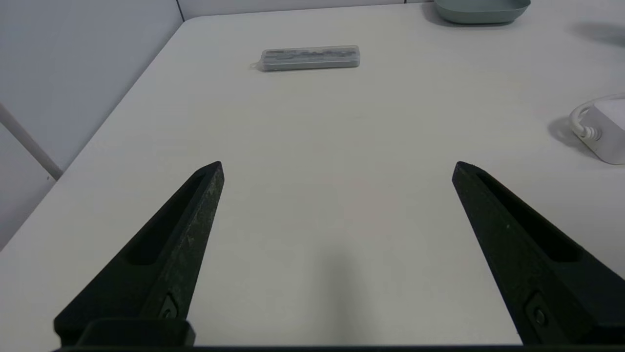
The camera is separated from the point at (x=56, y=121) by 28.9 centimeters.
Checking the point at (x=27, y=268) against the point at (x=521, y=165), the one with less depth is the point at (x=27, y=268).
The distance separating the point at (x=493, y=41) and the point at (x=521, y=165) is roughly 25.1 centimeters.
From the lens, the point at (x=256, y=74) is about 40.3 centimeters away.
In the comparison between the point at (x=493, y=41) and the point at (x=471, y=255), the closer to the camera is the point at (x=471, y=255).
